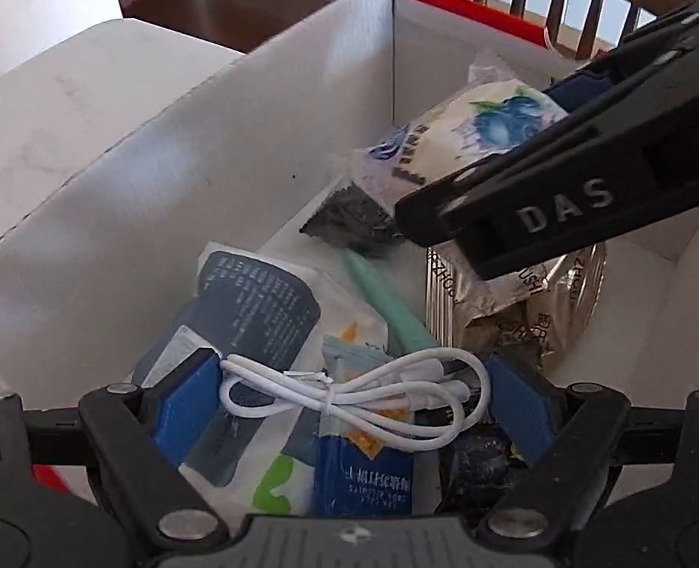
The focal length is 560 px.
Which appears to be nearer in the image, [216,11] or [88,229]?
[88,229]

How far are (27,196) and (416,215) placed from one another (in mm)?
303

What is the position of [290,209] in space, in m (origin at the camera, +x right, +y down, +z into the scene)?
(-0.032, -0.040, 0.303)

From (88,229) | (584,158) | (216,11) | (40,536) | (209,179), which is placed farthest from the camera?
(216,11)

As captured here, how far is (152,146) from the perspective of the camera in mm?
207

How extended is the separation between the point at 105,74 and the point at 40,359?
0.306 metres

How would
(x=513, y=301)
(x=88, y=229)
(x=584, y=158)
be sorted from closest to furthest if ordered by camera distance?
(x=584, y=158) → (x=88, y=229) → (x=513, y=301)

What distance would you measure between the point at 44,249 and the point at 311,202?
0.528 feet

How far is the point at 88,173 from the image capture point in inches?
7.36

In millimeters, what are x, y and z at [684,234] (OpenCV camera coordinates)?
(178, -23, 261)

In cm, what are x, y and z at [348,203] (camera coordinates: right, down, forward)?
(0.0, -4.1, 28.6)

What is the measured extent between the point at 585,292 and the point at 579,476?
7.44 inches

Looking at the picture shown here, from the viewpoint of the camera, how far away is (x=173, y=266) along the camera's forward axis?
9.76 inches

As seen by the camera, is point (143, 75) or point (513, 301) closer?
point (513, 301)

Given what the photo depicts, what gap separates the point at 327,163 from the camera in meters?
0.310

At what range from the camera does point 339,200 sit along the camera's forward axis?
0.948 feet

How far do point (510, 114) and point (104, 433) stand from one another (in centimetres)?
14.7

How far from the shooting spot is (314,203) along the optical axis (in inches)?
12.25

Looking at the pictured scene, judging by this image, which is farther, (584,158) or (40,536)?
(584,158)

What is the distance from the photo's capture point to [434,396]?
15.4cm

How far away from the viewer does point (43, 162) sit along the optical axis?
1.156 ft

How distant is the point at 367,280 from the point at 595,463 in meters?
0.187

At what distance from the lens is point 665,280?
26.8 cm
